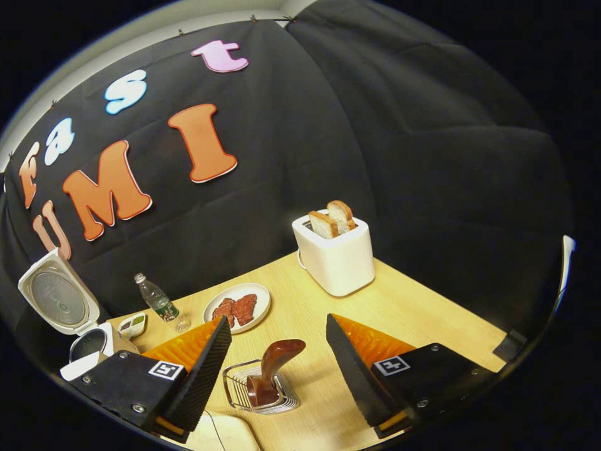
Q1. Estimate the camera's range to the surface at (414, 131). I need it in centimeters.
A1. 49.5 centimeters

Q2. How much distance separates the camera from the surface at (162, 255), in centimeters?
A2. 57.2 centimeters

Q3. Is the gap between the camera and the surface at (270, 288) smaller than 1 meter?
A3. yes

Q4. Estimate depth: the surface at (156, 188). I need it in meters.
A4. 0.510 meters

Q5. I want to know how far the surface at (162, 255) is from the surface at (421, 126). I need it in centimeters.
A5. 98.3 centimeters

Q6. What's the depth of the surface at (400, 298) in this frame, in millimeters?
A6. 344 millimeters

